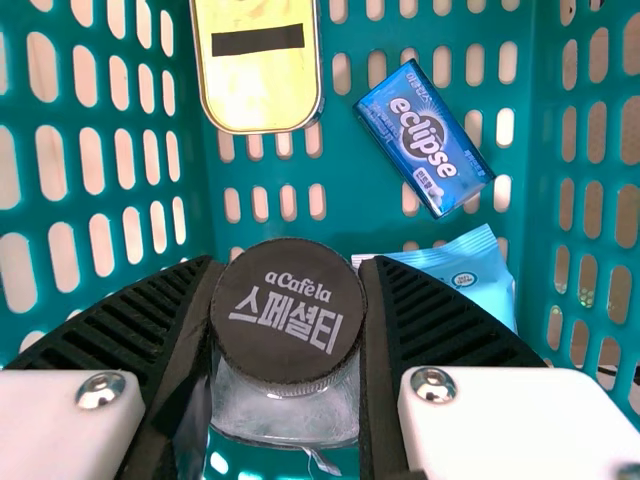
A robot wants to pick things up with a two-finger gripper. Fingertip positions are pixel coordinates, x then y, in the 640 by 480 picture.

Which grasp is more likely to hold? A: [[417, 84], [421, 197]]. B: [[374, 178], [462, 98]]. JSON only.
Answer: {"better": "B", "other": "too_narrow"}

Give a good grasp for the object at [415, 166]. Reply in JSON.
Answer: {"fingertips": [[374, 175], [467, 107]]}

